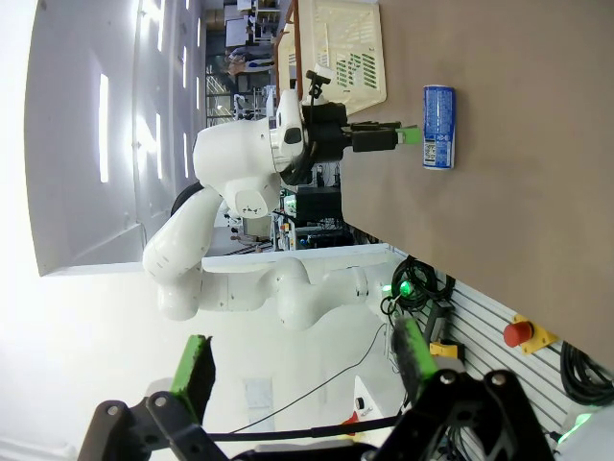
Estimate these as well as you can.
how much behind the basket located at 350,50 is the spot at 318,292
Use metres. 0.263 m
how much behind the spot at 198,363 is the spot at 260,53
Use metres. 5.771 m
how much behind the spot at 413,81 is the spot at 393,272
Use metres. 0.400 m
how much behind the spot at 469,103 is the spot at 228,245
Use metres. 5.305 m
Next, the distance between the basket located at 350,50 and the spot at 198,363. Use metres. 0.750 m
